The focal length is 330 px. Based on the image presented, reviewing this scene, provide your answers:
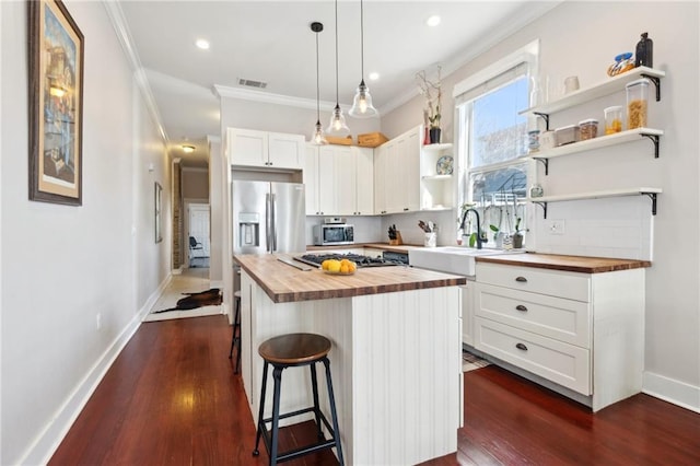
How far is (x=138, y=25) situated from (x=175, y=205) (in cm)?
643

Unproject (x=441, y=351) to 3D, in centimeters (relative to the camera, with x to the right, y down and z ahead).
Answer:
(44, 58, 162)

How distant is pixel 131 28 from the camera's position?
10.2 ft

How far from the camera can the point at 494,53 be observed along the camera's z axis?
3.30m

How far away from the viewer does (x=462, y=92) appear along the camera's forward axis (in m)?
3.67

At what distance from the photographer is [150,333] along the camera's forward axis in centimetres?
371

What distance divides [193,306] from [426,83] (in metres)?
4.49

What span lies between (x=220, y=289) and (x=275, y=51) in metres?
4.39

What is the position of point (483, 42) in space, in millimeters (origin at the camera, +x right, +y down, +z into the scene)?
(1341, -1910, 3322)

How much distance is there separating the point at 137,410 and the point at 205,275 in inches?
260

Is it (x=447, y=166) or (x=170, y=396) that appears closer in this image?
(x=170, y=396)

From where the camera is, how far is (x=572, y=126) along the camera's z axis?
99.1 inches

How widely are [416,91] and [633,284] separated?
130 inches

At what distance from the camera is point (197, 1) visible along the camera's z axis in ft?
8.91

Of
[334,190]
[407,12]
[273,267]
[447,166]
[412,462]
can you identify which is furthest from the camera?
[334,190]

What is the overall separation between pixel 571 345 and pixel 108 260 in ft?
11.8

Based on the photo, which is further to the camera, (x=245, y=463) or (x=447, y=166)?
(x=447, y=166)

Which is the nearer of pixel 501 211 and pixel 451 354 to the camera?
pixel 451 354

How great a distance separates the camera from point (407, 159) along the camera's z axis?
4.20 meters

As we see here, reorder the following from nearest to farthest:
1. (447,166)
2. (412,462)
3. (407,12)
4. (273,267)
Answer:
1. (412,462)
2. (273,267)
3. (407,12)
4. (447,166)

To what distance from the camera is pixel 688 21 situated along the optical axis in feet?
6.59

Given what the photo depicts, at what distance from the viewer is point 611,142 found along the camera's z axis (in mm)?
2299

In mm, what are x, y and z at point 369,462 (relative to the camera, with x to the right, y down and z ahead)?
(85, 1012, 1467)
